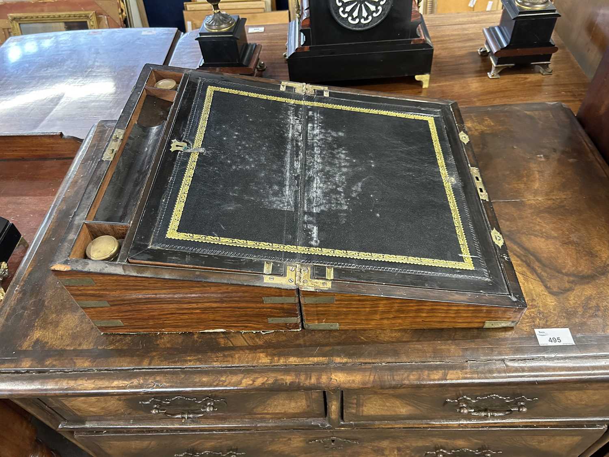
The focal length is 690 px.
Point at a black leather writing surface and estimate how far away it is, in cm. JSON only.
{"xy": [314, 183], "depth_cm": 79.4}
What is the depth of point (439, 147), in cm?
86.4
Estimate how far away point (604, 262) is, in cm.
80.8
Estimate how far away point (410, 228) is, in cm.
76.3
